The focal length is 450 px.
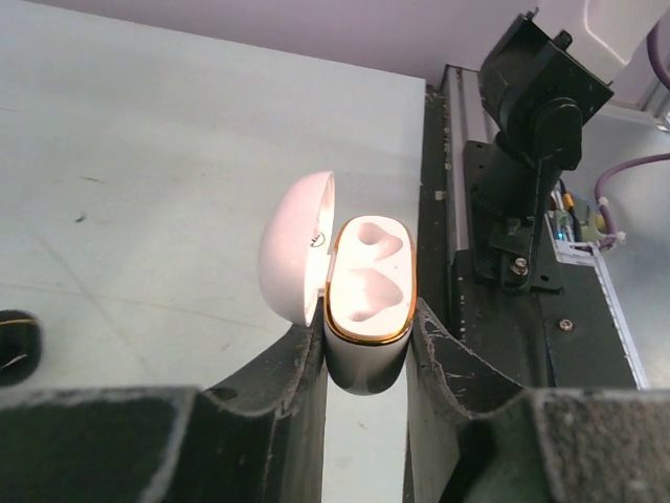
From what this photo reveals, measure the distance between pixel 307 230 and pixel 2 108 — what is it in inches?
18.25

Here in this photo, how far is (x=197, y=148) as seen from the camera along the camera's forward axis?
0.43 meters

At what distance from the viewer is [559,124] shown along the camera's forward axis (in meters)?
0.29

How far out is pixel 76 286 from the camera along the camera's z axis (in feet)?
1.00

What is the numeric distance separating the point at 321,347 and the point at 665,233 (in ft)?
1.45

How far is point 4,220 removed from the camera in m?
0.34

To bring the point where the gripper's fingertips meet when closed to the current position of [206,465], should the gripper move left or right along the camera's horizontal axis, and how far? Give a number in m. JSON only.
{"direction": "left", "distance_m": 0.025}

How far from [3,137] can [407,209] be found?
351mm

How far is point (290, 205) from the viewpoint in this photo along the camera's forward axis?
0.11 metres

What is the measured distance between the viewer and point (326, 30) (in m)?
0.62

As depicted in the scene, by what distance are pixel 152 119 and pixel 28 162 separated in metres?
0.11

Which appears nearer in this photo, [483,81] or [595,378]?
[595,378]

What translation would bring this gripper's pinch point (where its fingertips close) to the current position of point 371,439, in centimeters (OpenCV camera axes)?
(0.8, 8.6, 9.9)

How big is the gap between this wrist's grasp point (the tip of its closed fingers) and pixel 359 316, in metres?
0.04

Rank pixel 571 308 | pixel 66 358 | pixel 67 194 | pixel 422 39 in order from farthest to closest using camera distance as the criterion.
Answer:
pixel 422 39, pixel 67 194, pixel 571 308, pixel 66 358

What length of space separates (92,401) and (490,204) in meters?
0.37

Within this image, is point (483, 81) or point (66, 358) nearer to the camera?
point (66, 358)

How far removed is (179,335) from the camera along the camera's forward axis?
0.28 metres

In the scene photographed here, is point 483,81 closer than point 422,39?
Yes

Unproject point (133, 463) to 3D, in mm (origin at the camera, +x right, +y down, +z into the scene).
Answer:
(-14, 15, 34)

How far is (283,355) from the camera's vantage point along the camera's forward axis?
0.313ft

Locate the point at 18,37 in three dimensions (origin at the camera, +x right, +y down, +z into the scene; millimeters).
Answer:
(-357, -243, 546)

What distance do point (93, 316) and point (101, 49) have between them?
39.6cm

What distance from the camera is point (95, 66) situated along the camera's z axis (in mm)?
517

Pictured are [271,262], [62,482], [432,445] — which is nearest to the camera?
[62,482]

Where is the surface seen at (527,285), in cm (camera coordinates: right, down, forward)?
(14.4, 2.6, 32.4)

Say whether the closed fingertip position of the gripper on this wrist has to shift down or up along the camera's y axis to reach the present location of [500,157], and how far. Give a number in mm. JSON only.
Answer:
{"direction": "up", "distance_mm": 93}
